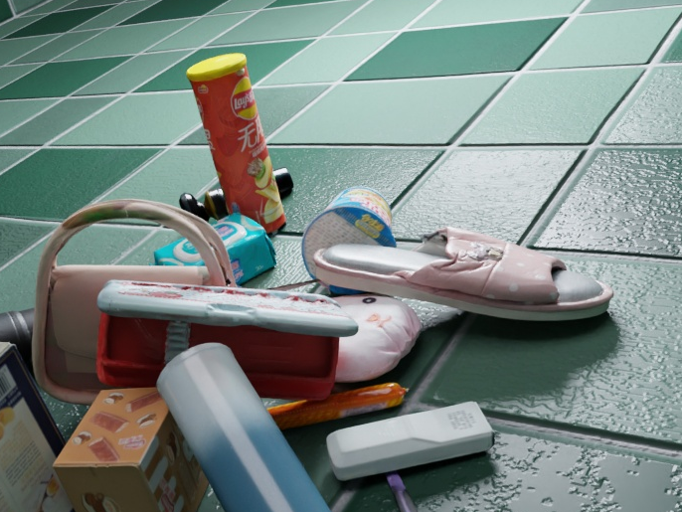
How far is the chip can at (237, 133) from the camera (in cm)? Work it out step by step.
Edge pixels: (225, 53), (272, 234)
Physical span parallel to the image plane: about 22.4 cm
Apparent span = sqrt((272 - 225)^2 + (234 - 53)^2) = 187 px
Focal length: about 910 px
Depth = focal length * physical span / apparent span = 910 * 22.4 / 187 = 109.0 cm
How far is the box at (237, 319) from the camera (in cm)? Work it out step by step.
Edge pixels: (100, 314), (357, 332)
Physical span parallel to the image plane: about 20.6 cm
Apparent span = sqrt((357 - 100)^2 + (332 - 314)^2) = 258 px
Depth = focal length * physical span / apparent span = 910 * 20.6 / 258 = 72.7 cm
